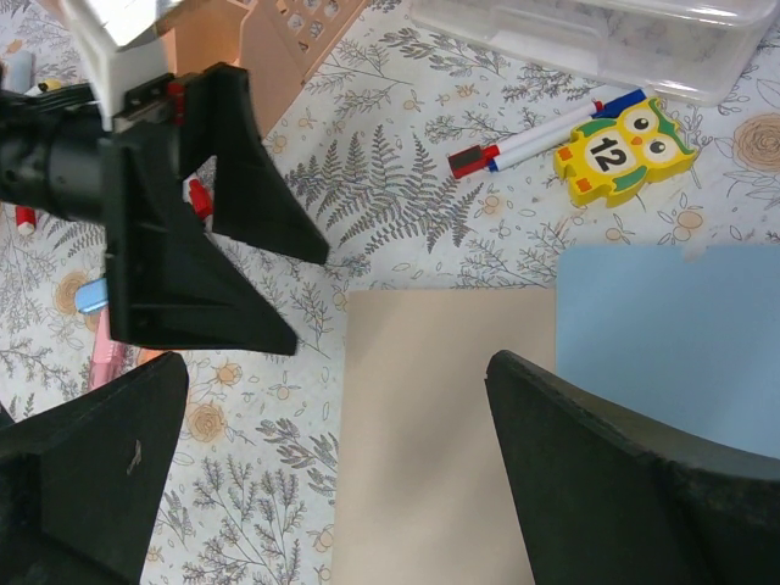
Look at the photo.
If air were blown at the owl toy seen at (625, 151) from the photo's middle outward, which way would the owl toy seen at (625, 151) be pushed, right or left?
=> right
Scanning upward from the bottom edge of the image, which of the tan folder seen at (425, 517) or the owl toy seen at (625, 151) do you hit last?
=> the owl toy
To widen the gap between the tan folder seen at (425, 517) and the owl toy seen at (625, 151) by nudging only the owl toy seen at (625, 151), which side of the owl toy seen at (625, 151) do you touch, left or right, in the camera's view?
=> left
